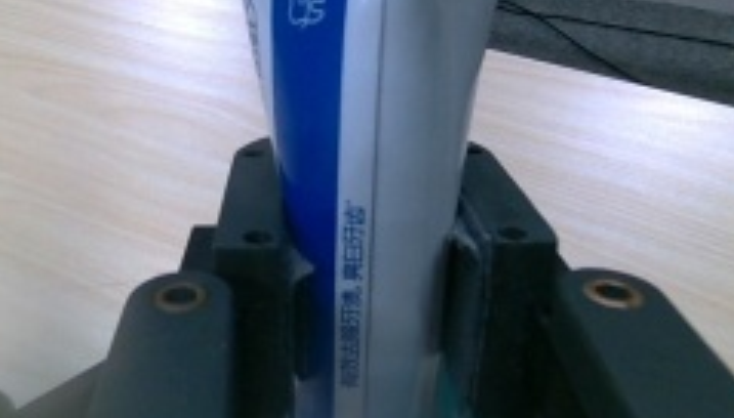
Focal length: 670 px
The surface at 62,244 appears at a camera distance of 26.6 cm.
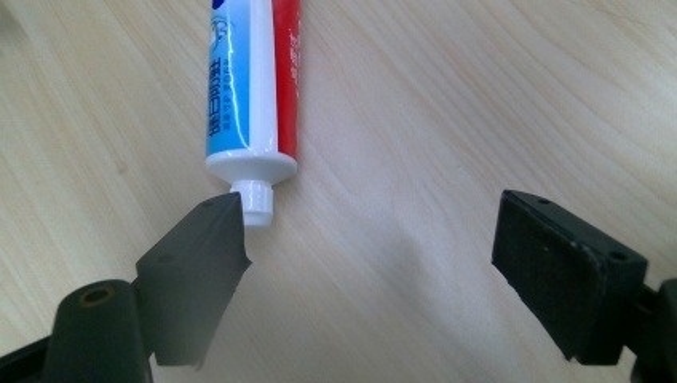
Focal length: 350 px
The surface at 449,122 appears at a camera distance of 17.3 cm.
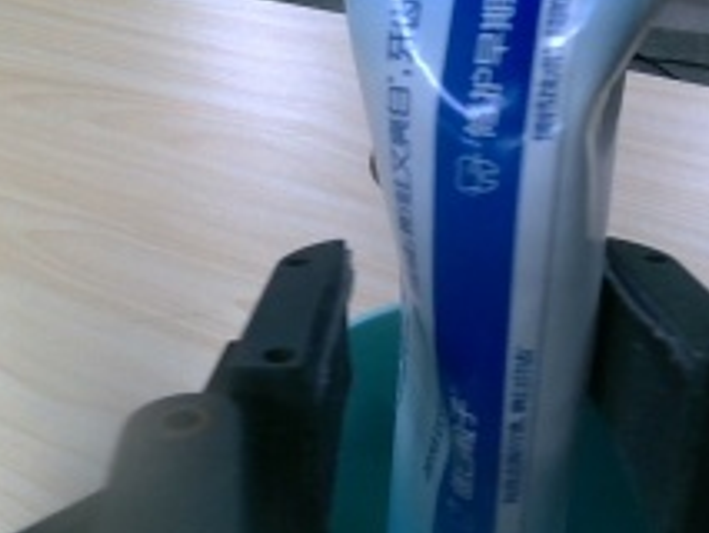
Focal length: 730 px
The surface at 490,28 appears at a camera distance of 6.8 cm.
